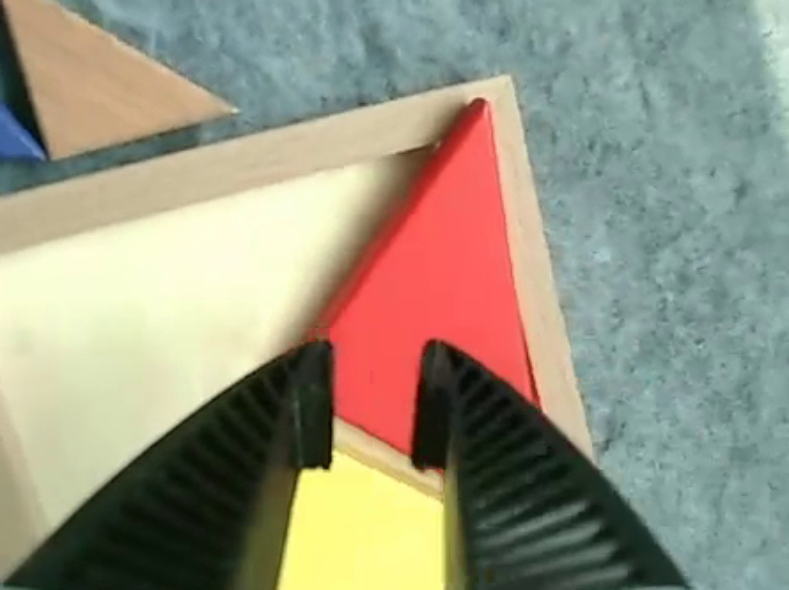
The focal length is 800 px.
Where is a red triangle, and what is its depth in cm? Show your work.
Location: (438, 270)
Edge pixels: (344, 293), (512, 265)
Apparent size = sqrt((512 - 344)^2 + (293 - 265)^2) = 170 px
Real size ≈ 3.5 cm
Distance = focal length * real size / apparent size = 800 * 3.5 / 170 = 16.5 cm
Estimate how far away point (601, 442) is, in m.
0.188
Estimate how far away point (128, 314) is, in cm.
15.5
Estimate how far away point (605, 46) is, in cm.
17.6
